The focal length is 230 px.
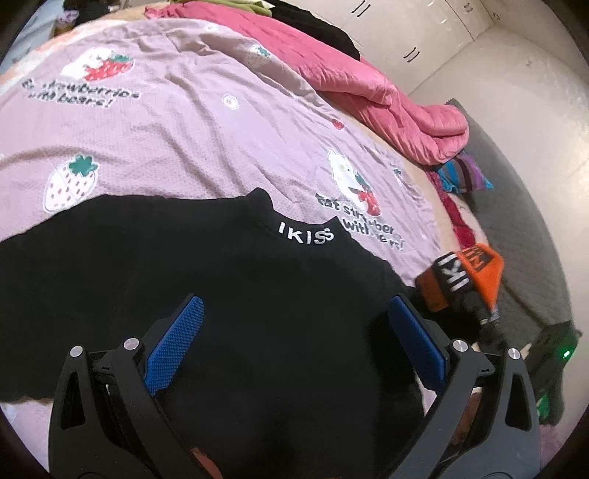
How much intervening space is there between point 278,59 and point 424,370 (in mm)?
614

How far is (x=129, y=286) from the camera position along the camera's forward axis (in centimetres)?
13.6

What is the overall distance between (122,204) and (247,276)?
0.137m

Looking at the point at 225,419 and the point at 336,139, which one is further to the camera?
the point at 336,139

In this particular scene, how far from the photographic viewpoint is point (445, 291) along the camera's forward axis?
0.645 ft

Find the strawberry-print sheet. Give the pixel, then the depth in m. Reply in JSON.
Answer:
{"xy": [177, 121], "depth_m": 0.246}

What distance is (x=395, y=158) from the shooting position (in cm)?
71.6

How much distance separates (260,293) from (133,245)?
0.125m

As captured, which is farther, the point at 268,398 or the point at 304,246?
the point at 304,246

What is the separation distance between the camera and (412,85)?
2.068m

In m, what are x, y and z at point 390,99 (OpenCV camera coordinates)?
(0.430, -0.602, 0.813)

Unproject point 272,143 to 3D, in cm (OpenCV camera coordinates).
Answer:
(-3.6, -15.2, 35.7)

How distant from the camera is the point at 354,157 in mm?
531

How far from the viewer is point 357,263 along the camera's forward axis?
1.069ft

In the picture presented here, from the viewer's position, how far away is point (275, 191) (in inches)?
12.18

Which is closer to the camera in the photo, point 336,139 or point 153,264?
point 153,264

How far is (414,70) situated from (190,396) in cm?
310.3

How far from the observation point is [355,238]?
37.3 cm
